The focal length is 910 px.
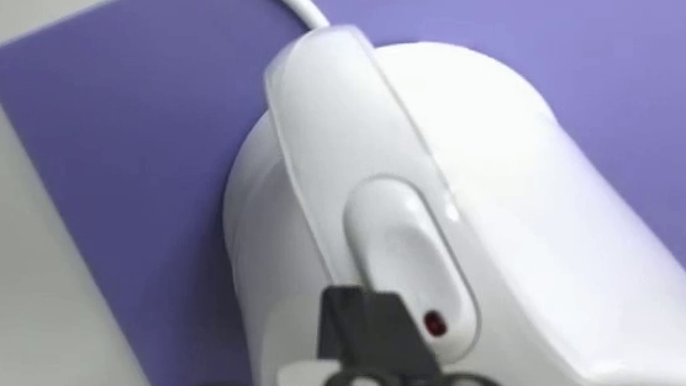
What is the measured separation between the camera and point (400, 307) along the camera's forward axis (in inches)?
6.25

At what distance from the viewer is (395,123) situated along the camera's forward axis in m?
0.199

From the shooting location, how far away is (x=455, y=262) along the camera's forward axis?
0.595 feet

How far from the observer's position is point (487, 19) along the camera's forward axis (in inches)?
13.19

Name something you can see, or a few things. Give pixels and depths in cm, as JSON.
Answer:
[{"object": "oval white button", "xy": [400, 247], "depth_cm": 18.0}]

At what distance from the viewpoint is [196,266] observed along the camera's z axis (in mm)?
365

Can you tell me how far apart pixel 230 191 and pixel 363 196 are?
16.3cm

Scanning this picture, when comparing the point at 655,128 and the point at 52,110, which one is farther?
the point at 655,128

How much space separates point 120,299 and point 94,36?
11.3cm

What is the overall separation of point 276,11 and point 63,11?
74mm

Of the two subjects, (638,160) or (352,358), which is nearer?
(352,358)

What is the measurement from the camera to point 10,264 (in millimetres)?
350

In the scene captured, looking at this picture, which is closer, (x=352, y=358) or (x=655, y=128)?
(x=352, y=358)

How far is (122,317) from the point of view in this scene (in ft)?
1.216

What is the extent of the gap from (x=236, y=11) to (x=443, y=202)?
156mm

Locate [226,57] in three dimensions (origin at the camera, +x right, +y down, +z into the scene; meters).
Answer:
(-0.042, -0.048, 0.324)

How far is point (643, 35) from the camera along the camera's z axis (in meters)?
0.350

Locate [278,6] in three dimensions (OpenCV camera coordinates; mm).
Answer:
(-23, -64, 318)
